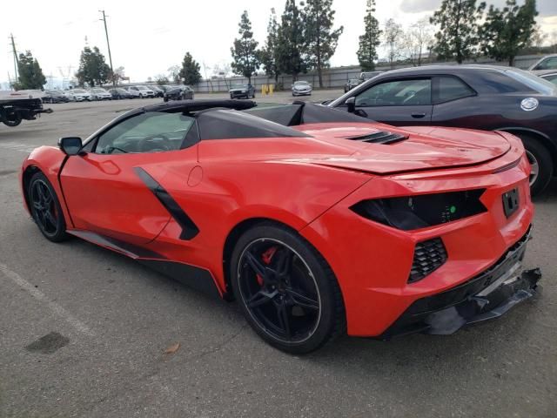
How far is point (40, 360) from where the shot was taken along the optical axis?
7.82 feet

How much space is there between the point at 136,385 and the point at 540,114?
15.0 ft

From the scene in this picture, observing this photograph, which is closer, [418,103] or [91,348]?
[91,348]

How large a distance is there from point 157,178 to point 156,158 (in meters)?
0.15

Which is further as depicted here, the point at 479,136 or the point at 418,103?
the point at 418,103

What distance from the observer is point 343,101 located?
5.87 metres

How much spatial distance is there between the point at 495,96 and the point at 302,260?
3873mm

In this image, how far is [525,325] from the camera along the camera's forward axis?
2432 millimetres

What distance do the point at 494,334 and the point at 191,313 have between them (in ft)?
5.92

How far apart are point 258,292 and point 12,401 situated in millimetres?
1287

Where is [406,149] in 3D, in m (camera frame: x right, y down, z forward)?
(0.70, -0.33, 2.37)

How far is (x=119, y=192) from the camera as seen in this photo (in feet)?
10.2

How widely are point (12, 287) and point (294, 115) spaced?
2575 millimetres

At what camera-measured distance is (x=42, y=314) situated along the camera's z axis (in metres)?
2.87

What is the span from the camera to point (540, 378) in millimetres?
2021

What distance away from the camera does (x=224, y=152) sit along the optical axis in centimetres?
249

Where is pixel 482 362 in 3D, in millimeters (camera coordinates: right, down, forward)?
(1017, 765, 2160)

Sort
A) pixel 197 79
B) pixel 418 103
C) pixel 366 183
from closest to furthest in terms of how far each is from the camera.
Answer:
pixel 366 183 → pixel 418 103 → pixel 197 79

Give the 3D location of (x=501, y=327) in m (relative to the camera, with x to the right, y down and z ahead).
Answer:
(1.25, 0.67, 2.43)

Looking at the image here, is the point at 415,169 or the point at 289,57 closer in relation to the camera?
the point at 415,169

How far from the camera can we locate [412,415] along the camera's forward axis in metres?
1.85

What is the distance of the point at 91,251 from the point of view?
3947 mm

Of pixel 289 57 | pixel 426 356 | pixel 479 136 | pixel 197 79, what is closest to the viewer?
pixel 426 356
